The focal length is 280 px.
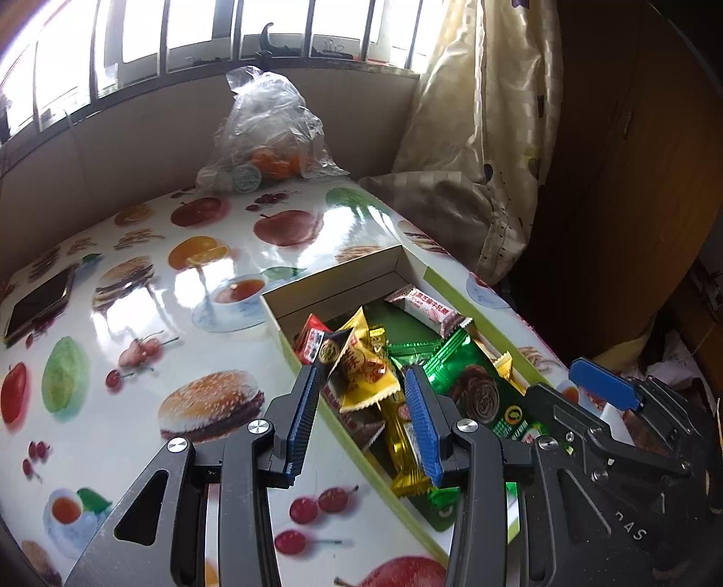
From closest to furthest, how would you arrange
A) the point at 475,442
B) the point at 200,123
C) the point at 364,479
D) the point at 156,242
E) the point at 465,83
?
the point at 475,442
the point at 364,479
the point at 156,242
the point at 200,123
the point at 465,83

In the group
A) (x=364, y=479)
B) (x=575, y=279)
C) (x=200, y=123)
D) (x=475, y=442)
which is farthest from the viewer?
(x=575, y=279)

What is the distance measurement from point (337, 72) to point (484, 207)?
1.439ft

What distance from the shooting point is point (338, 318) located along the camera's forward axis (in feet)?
0.787

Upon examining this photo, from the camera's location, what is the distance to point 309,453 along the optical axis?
0.535 ft

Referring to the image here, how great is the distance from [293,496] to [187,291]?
0.212m

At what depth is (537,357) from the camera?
0.232 meters

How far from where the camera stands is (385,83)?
0.497m

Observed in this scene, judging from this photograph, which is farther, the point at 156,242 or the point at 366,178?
the point at 366,178

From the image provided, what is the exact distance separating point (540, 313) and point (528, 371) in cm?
77.1

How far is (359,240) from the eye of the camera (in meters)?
0.324

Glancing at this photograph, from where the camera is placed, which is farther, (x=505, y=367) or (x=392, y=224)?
(x=392, y=224)

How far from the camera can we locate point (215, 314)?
229 mm

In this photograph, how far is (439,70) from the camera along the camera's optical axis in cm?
46.5

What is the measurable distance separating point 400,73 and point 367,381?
692 millimetres

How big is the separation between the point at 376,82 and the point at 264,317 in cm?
58.6

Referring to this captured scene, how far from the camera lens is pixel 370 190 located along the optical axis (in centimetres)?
61.6

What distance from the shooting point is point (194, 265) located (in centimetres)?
26.7

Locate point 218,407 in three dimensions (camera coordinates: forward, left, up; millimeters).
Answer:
(173, 102, -76)

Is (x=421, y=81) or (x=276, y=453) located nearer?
(x=276, y=453)

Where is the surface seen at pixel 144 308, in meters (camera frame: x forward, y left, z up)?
(0.218, 0.216, -0.005)

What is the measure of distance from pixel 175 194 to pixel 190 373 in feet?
1.159

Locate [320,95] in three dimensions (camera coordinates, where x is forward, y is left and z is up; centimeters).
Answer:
(44.9, 8.1, 42.6)
